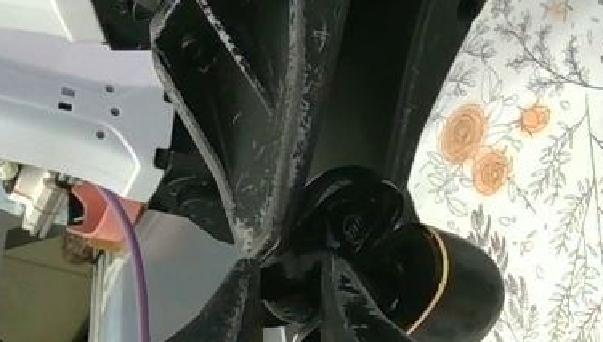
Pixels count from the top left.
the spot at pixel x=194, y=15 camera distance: 0.195 m
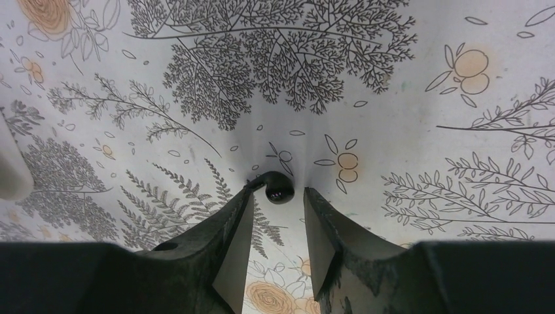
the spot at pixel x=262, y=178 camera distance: 0.154 m
